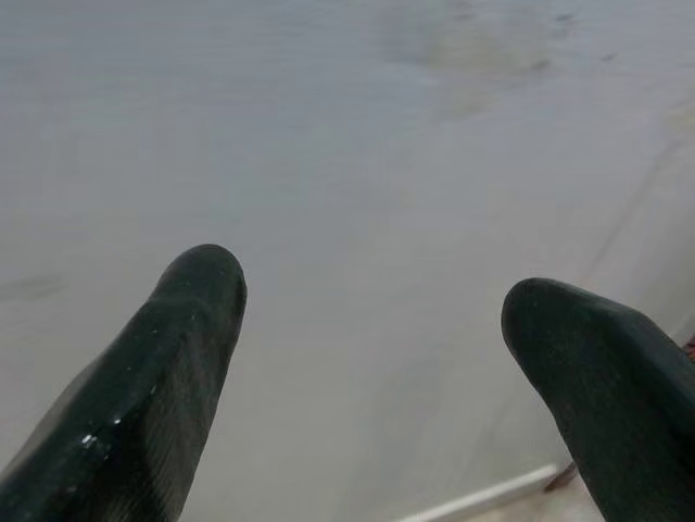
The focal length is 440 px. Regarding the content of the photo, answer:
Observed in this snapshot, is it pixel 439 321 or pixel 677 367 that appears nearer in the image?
pixel 677 367

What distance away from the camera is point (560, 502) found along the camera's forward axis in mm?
937

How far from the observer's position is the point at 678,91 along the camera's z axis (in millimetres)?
321

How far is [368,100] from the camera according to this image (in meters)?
0.234

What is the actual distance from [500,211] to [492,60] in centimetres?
11.4

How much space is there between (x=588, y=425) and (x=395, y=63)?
0.657 feet

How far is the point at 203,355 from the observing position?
0.074 meters

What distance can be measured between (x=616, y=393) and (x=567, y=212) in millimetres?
329

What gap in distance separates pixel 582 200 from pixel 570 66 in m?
0.125

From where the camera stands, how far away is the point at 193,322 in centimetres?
7.0

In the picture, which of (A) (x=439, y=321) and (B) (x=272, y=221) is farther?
(A) (x=439, y=321)

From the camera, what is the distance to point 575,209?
36.3 cm

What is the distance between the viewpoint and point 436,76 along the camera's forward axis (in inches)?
9.50

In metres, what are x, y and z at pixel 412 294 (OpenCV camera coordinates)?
(0.047, 0.027, 0.348)

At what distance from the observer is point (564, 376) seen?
0.082 meters

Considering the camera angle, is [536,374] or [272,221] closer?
[536,374]

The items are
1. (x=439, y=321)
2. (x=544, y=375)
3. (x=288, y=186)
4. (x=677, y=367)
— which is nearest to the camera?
(x=677, y=367)

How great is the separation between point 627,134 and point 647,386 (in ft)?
1.086

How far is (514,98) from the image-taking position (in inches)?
10.61

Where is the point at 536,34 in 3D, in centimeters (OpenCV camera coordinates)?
(10.4, -12.7, 24.8)

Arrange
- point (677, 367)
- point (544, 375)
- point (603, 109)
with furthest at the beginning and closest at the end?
point (603, 109) → point (544, 375) → point (677, 367)

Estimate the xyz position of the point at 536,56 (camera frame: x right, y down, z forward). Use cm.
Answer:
(10.7, -11.9, 25.7)
